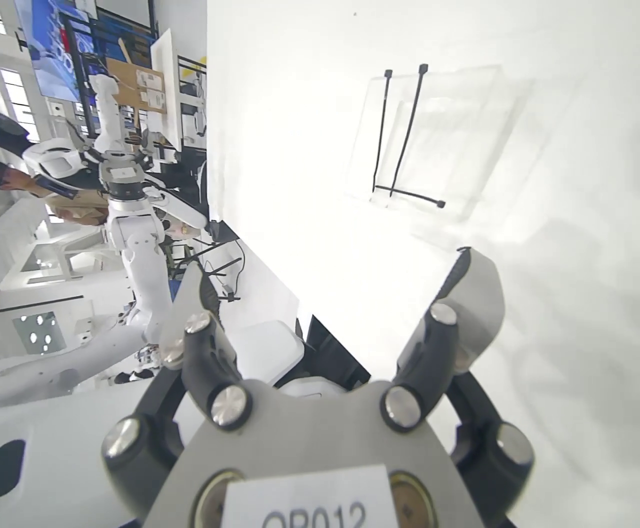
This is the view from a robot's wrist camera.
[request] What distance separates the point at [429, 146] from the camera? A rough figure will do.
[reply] About 19 cm.
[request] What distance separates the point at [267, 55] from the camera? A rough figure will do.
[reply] About 36 cm.
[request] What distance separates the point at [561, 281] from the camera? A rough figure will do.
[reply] About 14 cm.
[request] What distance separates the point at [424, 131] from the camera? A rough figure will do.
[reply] About 19 cm.
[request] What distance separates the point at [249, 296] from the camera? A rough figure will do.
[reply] About 265 cm.
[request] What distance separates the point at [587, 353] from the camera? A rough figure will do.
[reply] About 13 cm.
